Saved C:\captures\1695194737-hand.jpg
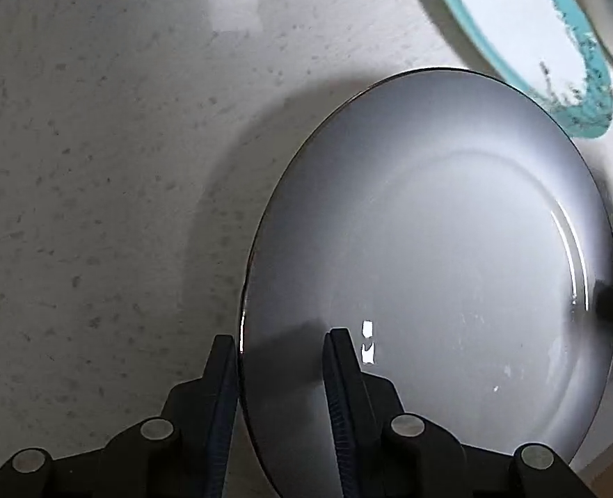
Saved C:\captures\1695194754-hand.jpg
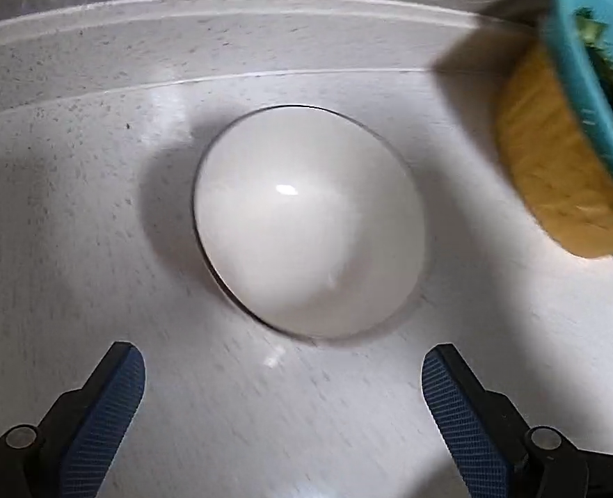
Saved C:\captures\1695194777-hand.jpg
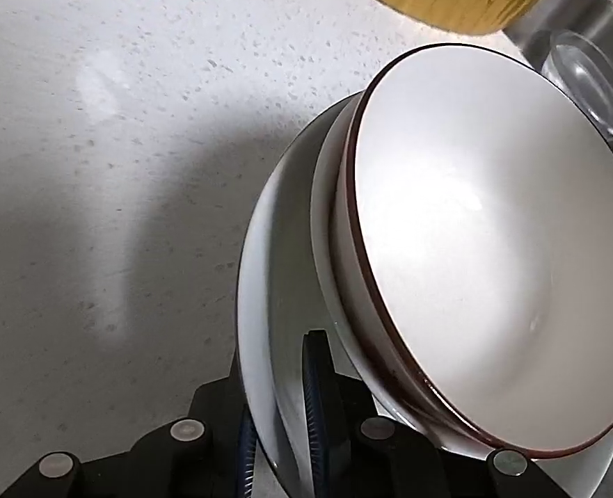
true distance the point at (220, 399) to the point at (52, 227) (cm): 16.9
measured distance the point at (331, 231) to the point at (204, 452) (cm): 6.7
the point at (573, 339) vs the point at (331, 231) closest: point at (331, 231)
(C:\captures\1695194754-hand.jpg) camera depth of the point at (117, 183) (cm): 25.7
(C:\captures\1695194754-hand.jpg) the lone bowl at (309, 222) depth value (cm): 24.0
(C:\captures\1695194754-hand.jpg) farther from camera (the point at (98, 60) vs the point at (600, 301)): point at (600, 301)
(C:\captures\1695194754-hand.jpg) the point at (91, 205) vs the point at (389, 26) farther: point at (389, 26)
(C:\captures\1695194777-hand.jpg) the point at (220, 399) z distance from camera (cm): 9.0
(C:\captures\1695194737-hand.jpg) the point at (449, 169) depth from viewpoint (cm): 17.2
